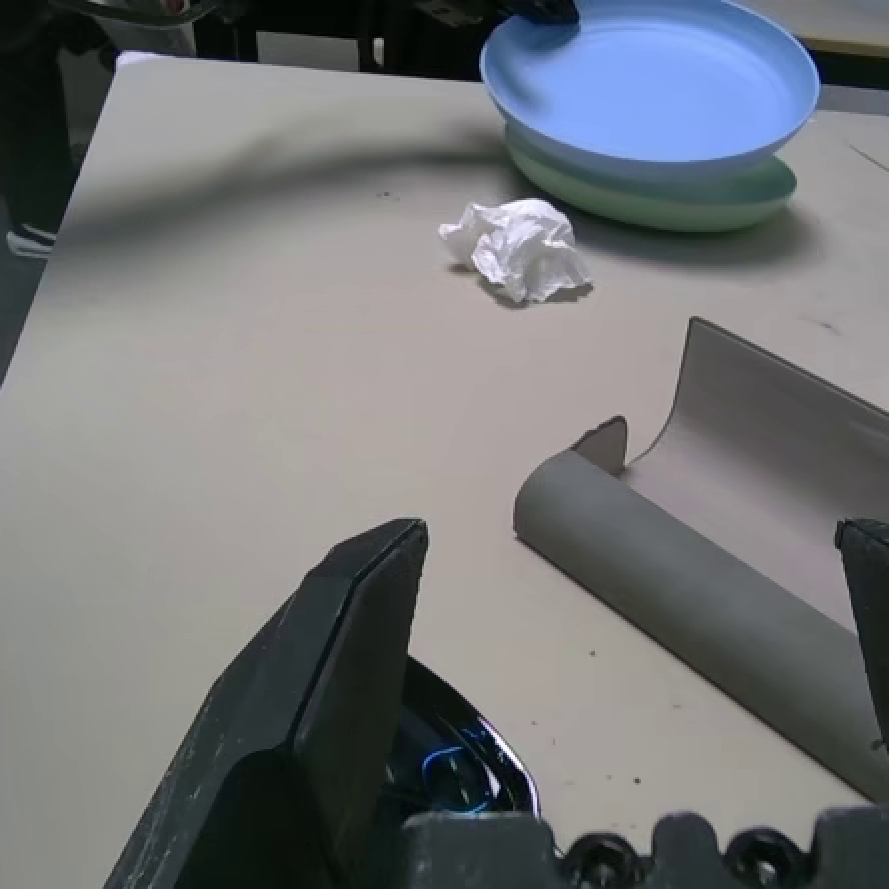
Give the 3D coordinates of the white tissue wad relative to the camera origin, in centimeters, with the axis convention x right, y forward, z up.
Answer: (-1.6, 35.7, 10.6)
